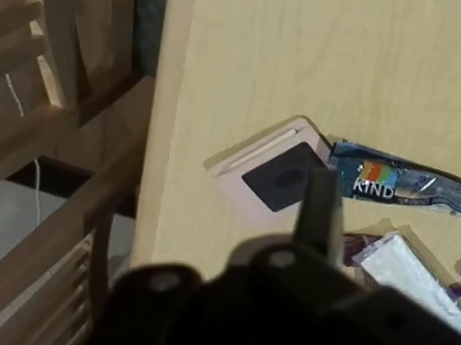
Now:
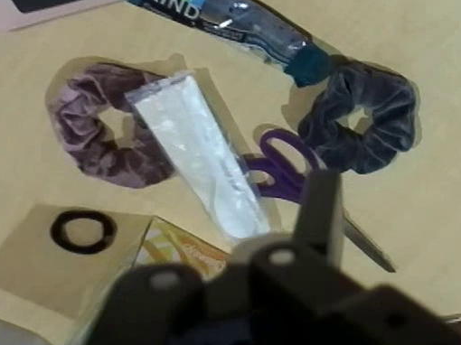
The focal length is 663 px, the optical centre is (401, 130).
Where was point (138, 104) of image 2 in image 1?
[363, 262]
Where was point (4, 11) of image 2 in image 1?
[263, 213]
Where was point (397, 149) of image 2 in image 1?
out of view
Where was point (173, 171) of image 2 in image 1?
hidden
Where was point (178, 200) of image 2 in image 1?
hidden
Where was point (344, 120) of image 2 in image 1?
out of view
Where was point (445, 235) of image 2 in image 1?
out of view
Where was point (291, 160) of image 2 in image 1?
out of view
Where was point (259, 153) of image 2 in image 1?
out of view
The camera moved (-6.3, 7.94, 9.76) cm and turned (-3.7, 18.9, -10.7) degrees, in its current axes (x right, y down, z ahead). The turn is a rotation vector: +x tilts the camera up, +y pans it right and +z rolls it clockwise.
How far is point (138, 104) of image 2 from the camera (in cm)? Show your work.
Match in image 1: (363, 262)
Lens distortion: small
Without the rotation = (363, 262) rotated by (3.7, -18.9, 10.7) degrees = (111, 195)
Parallax in y = 195 - 104 = 91 px
Pixels from centre = 195 - 130 = 65 px
Depth = (focal length * move down - pixels from centre * move ahead) / parallax = (663 * 7.94 - 65 * 9.76) / 91 = (5264.22 - 634.4) / 91 = 4629.82 / 91 = 50.9 cm
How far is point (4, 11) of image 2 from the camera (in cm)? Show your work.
Match in image 1: (263, 213)
Lens distortion: small
Without the rotation = (263, 213) rotated by (3.7, -18.9, 10.7) degrees = (-1, 125)
Parallax in y = 125 - 11 = 114 px
Pixels from centre = 125 - 130 = -5 px
Depth = (focal length * move down - pixels from centre * move ahead) / parallax = (663 * 7.94 - (-5) * 9.76) / 114 = (5264.22 - (-48.8)) / 114 = 5313.02 / 114 = 46.6 cm
